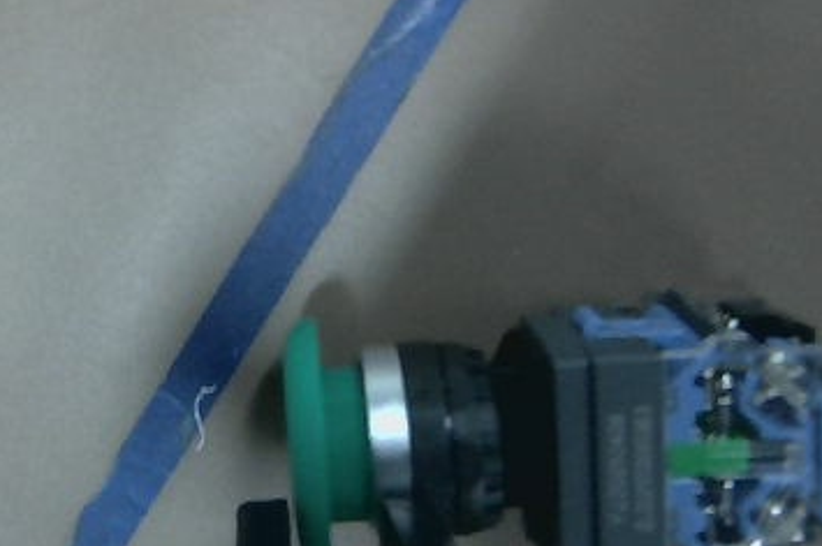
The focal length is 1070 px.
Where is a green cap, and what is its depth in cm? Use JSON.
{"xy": [325, 399], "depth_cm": 17.9}
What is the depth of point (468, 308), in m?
0.230
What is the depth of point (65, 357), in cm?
23.5
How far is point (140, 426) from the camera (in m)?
0.235
